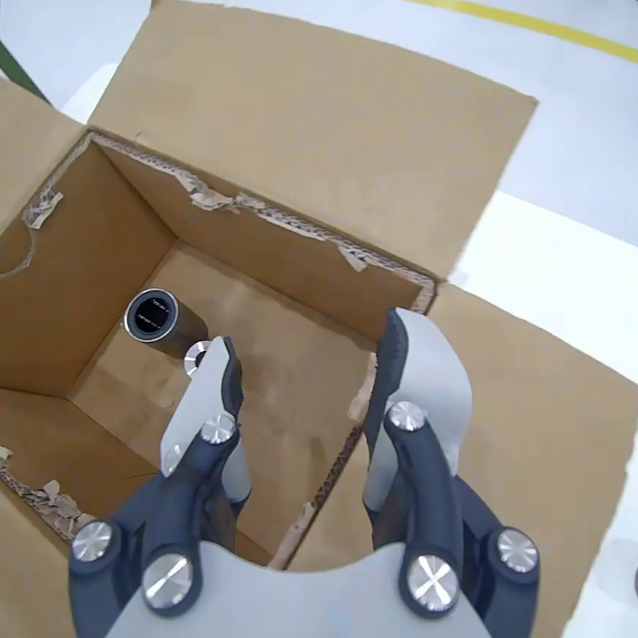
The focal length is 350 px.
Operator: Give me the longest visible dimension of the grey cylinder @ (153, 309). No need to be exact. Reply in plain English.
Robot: At its longest, the grey cylinder @ (153, 309) measures roughly 7 centimetres.
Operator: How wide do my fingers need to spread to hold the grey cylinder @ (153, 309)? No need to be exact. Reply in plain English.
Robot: The physical width of the grey cylinder @ (153, 309) comes out to 5 centimetres.
